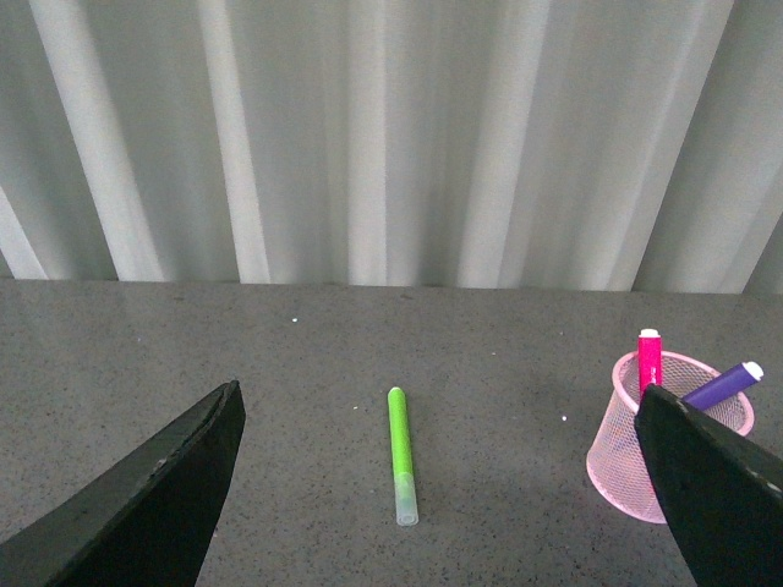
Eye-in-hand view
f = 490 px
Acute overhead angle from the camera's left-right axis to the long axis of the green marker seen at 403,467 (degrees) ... 86°
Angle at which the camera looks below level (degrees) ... 31°
